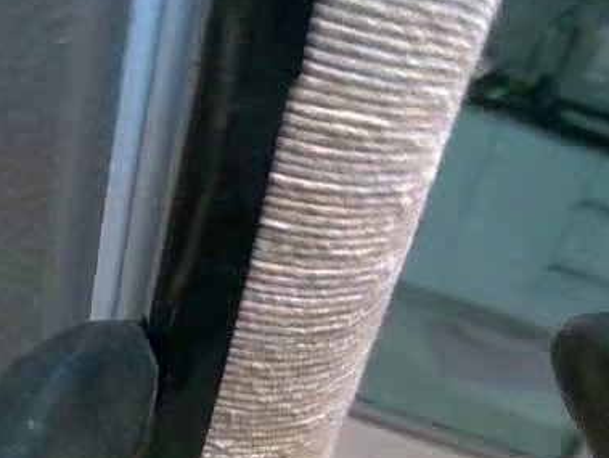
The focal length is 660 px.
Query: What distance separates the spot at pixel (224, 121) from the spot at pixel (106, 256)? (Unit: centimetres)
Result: Around 3.8 centimetres.
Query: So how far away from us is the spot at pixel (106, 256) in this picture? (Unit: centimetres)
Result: Close to 10.4 centimetres.
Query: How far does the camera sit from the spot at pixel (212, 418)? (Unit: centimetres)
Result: Its depth is about 9.3 centimetres.
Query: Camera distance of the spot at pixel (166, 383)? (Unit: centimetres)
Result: The camera is 9.0 centimetres from the spot at pixel (166, 383).
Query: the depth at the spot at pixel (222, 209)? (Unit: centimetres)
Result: Its depth is about 8.2 centimetres.
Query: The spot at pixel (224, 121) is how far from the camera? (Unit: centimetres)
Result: That's 7.8 centimetres.
